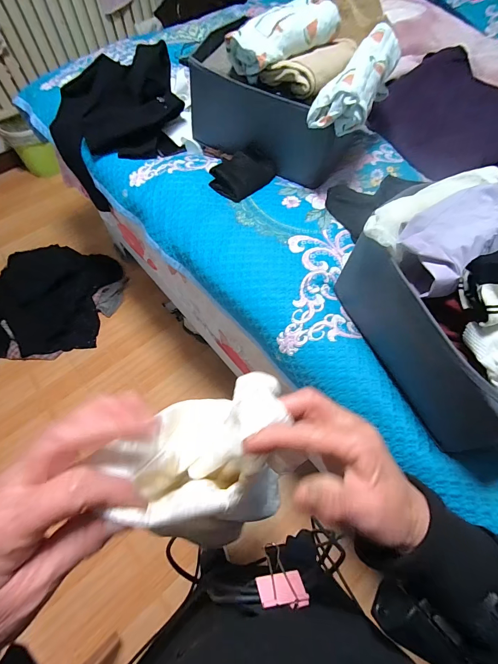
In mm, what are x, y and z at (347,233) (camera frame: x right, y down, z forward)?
(215, -215, 711)

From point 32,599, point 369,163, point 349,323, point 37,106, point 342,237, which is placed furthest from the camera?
point 37,106

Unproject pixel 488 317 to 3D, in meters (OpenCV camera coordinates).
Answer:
(0.296, -0.018, 0.400)

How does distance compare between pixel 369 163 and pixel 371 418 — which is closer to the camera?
pixel 371 418

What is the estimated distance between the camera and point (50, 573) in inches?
5.87

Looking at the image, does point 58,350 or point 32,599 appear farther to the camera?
point 58,350

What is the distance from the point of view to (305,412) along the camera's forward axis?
0.216m

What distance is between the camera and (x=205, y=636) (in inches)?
12.06

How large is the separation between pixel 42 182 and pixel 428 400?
2242 mm

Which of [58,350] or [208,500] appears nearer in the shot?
[208,500]

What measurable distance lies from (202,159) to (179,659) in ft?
3.000

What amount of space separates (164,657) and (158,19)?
2.559m

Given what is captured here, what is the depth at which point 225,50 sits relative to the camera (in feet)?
2.210

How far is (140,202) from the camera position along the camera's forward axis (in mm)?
799

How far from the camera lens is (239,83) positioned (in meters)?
0.715

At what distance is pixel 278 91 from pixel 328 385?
62.3 cm

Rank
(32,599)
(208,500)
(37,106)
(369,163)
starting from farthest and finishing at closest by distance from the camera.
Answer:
(37,106), (369,163), (208,500), (32,599)

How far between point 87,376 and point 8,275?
612mm

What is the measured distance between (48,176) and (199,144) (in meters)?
1.551

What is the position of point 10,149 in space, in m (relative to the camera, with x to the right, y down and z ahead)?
(-1.355, -1.040, 1.846)

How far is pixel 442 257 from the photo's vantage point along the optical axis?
42.9 cm

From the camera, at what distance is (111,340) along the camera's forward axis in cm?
144.2

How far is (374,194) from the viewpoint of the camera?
2.484 feet
